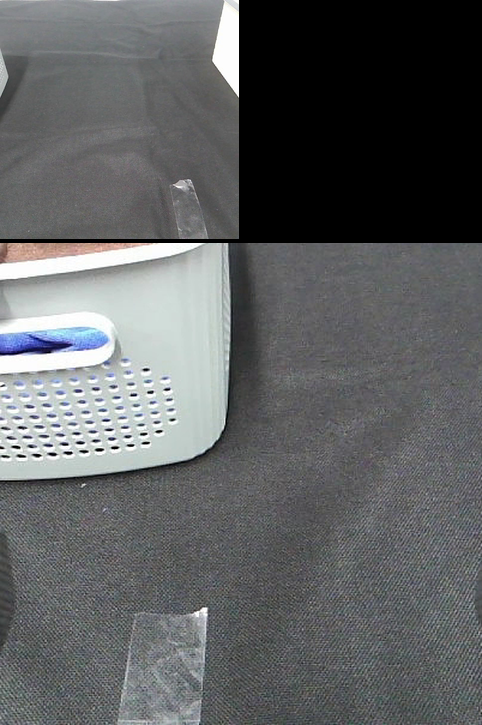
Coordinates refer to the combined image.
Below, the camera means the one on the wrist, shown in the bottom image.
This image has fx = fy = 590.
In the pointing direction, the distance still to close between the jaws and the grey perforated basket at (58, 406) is 9 inches.
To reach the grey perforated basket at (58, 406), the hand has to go left.
